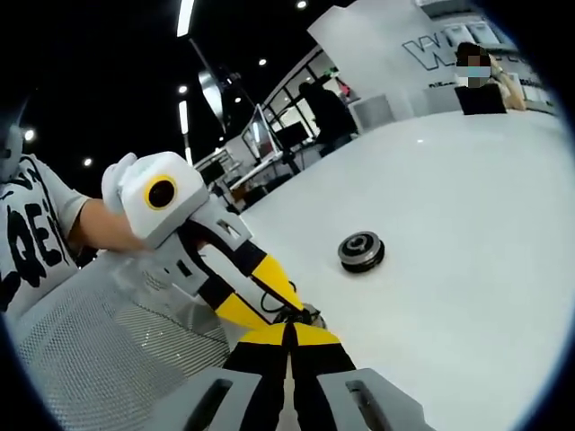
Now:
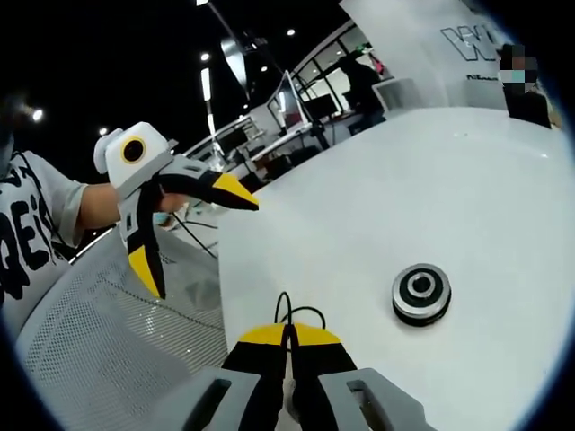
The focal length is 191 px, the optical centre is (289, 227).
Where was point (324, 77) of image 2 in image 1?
[295, 105]
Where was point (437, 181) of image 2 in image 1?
[383, 182]
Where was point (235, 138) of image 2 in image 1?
[213, 172]
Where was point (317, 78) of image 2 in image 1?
[288, 106]
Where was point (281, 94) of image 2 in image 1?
[255, 125]
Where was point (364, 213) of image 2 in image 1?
[323, 215]
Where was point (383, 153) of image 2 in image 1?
[343, 169]
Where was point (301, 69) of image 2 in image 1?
[272, 99]
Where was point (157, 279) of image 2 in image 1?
moved
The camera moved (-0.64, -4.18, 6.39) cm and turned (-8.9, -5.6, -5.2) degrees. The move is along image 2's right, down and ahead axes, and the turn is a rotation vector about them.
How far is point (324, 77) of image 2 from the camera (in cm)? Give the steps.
In image 1: (295, 105)
Lens distortion: too large to triangulate
Estimated depth ≈ 292.3 cm
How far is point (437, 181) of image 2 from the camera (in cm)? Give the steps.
In image 1: (383, 182)
Lens distortion: too large to triangulate
Estimated depth ≈ 19.8 cm
